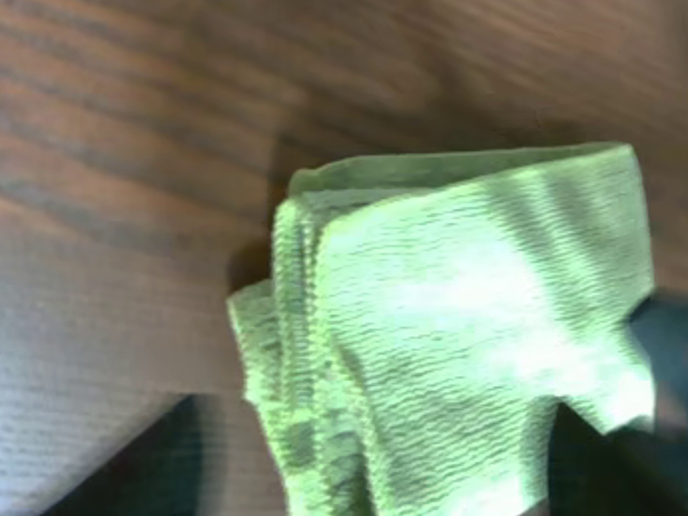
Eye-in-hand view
The estimated depth of the cloth at (435,315) from the camera is 20 cm.
In the left-right direction, the cloth at (435,315) is displaced from the claw by 2 cm right.
